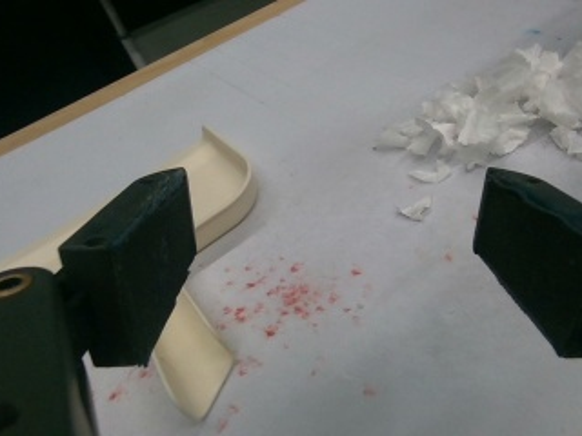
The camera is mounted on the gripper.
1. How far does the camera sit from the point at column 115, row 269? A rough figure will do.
Close to 7 centimeters.
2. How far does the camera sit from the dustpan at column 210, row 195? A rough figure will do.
Close to 26 centimeters.
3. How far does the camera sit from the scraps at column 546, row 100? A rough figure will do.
Close to 25 centimeters.
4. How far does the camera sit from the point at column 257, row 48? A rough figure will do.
Close to 41 centimeters.
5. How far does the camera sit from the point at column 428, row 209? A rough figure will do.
Close to 21 centimeters.
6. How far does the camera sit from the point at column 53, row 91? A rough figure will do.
Close to 157 centimeters.
